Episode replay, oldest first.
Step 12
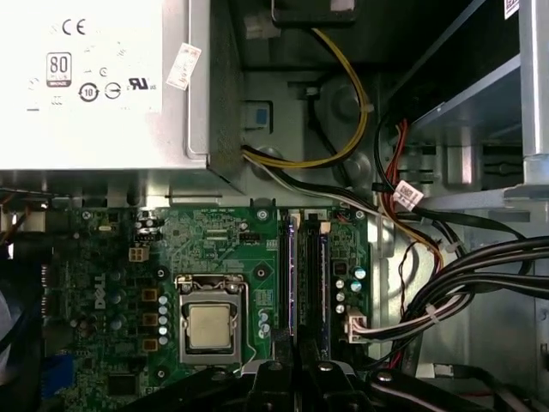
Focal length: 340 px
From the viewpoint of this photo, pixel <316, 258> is 9.7 inches away.
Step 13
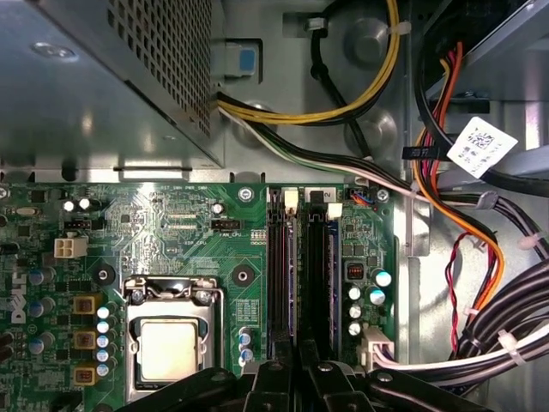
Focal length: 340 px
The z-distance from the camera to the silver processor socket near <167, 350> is 6.8 inches.
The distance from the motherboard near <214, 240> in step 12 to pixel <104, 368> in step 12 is 5.0 inches.
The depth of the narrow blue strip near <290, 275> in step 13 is 6.5 inches.
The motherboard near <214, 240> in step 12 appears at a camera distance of 10.0 inches.
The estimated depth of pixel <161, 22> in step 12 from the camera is 4.5 inches.
